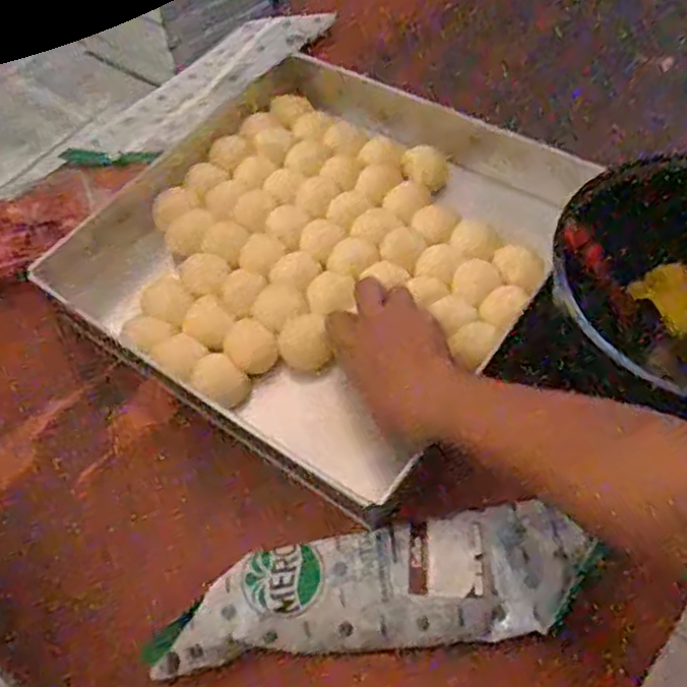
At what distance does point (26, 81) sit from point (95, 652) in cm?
237.1

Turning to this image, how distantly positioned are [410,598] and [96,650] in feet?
0.751

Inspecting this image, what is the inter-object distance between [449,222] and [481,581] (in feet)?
1.137

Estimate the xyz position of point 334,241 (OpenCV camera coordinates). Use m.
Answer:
(-0.009, -0.102, 0.715)

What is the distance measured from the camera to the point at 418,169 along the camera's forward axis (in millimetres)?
751

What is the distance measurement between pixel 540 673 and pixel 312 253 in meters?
0.422

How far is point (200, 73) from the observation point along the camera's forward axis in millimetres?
930

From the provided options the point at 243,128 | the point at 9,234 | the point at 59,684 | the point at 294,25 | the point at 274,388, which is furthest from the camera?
the point at 294,25

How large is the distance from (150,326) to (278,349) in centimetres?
12.0

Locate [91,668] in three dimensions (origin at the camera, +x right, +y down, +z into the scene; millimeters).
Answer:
(-176, 228, 500)

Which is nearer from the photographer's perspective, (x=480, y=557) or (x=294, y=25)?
(x=480, y=557)

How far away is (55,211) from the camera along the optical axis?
74.6 centimetres

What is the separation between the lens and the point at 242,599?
523 mm

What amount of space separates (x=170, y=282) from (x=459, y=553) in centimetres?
37.5

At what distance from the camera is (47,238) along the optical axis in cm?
72.1

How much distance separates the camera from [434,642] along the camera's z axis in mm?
512

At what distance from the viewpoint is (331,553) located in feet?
1.772

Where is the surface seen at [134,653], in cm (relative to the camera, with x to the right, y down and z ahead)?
(-15.0, 22.4, 51.4)

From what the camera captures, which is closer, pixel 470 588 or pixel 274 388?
pixel 470 588

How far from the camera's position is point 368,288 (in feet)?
2.062

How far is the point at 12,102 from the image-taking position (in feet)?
7.947

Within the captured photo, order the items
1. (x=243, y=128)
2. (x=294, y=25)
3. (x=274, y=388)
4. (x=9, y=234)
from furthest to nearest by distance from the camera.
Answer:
(x=294, y=25)
(x=243, y=128)
(x=9, y=234)
(x=274, y=388)

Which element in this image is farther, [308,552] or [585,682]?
[308,552]
